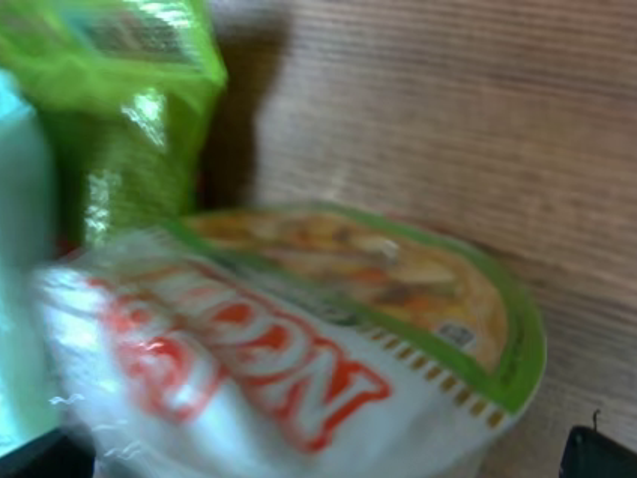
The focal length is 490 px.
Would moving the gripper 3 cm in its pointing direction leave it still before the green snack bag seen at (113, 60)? yep
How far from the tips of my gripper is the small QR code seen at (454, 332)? 3.3 cm
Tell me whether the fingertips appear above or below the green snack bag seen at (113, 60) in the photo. below
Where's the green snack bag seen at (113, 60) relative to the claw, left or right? left
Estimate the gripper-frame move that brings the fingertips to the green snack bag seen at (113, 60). left: 5.8 cm, up: 6.8 cm, forward: 7.1 cm
